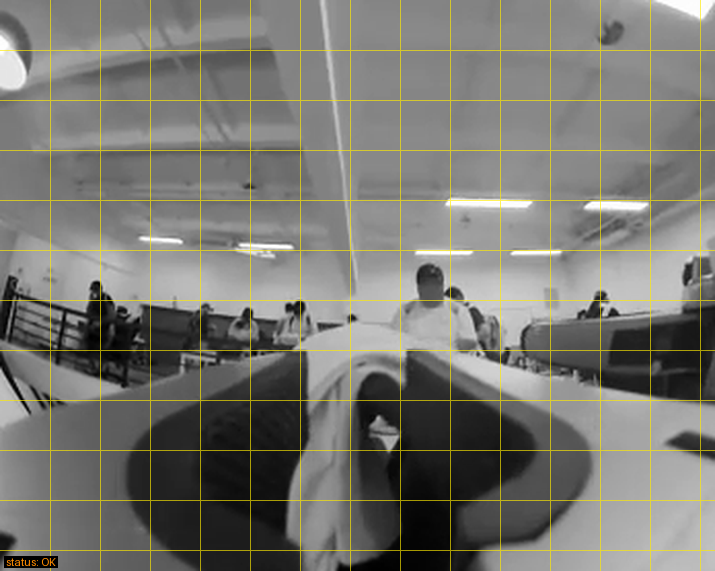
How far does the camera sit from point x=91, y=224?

Roughly 17.9 feet

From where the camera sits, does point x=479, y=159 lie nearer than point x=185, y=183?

Yes

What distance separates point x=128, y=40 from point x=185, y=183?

Roughly 10.2 feet

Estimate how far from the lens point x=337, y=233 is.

Roughly 10.4 feet

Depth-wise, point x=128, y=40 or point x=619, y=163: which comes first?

Point x=128, y=40

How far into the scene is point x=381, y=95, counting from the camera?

Roughly 10.2 feet

